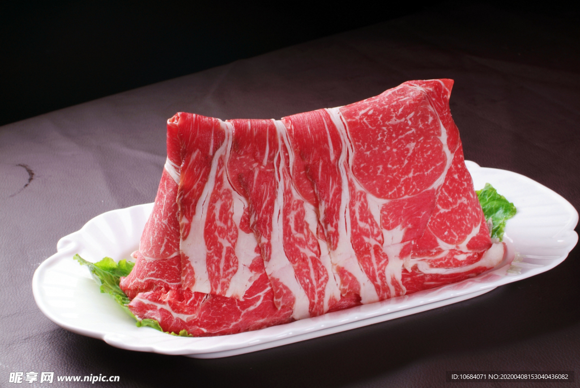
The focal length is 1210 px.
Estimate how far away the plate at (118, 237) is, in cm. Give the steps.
Edges: (33, 298), (576, 224)
Physical size ≈ 39.4 cm
Apparent size = √((576 − 33)² + (298 − 224)²) = 548 px
Depth = focal length × physical size ÷ apparent size = 1210 × 39.4 ÷ 548 = 87.0 cm
